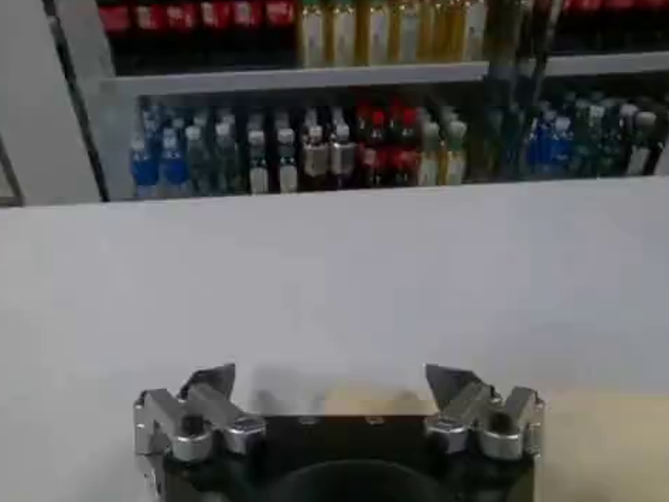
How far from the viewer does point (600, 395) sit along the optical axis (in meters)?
0.236

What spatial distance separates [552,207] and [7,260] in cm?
42.5

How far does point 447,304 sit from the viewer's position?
29.1 centimetres

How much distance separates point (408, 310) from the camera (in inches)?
11.29

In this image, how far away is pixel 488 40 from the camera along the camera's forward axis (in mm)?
1098

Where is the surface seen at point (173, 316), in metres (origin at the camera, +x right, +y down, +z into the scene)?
(-0.099, 0.040, 0.278)

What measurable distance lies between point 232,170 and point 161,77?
0.273 m

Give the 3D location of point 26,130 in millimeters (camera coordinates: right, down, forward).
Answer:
(-1150, -449, 1665)

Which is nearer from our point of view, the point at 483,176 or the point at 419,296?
the point at 419,296

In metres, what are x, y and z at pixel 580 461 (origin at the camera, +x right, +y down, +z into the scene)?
(0.106, 0.091, 0.206)

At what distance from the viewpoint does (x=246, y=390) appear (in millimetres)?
233

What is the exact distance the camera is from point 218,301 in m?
0.290

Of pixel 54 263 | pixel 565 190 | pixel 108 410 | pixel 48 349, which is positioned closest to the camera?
pixel 108 410

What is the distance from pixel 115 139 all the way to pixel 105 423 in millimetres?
1026

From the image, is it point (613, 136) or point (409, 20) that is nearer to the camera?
point (409, 20)

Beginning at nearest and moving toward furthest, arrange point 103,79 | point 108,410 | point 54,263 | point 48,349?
point 108,410 < point 48,349 < point 54,263 < point 103,79

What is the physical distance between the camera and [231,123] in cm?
116.0

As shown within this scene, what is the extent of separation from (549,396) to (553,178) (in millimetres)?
1167

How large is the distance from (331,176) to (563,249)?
3.029ft

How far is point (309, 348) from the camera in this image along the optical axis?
259 millimetres

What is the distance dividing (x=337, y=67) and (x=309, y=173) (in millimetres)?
264

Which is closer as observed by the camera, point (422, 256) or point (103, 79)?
point (422, 256)

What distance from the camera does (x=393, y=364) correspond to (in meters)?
0.251
